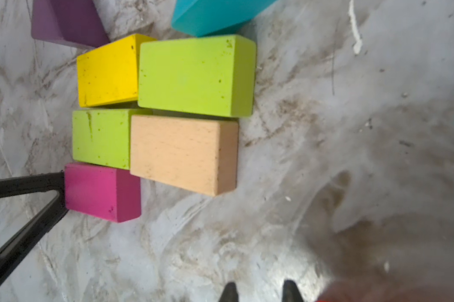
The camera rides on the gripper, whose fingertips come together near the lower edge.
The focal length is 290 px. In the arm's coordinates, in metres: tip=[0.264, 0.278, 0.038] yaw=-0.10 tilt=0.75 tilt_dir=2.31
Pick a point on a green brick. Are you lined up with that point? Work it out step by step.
Green brick: at (196, 77)
Going straight down, the gripper lands at: (295, 271)
Offset right in the picture ≈ -0.036 m
Offset up in the picture ≈ 0.073 m
Picture right, in the arm's axes = (cos(yaw), sin(yaw)) = (cos(-0.10), sin(-0.10)) = (0.995, -0.100)
Picture up, in the arm's axes = (-sin(yaw), cos(yaw)) = (0.100, 0.995)
Move = offset right × picture right + offset up × picture up = -0.036 × (0.995, -0.100) + 0.073 × (0.100, 0.995) = (-0.029, 0.076) m
New position = tip + move = (0.264, 0.278) + (-0.029, 0.076) = (0.235, 0.354) m
Distance to move = √((-0.029)² + 0.076²) = 0.081 m
Lined up (within 0.02 m)? 0.081 ≥ 0.02, so no
